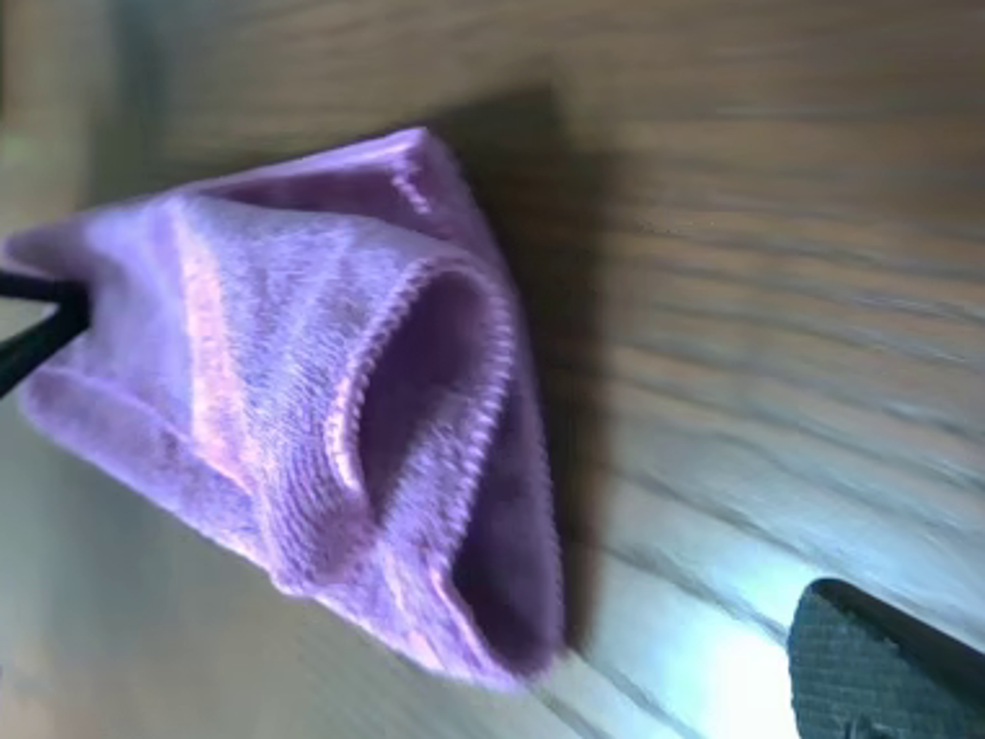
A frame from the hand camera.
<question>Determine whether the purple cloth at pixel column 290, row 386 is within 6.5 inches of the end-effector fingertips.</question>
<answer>yes</answer>
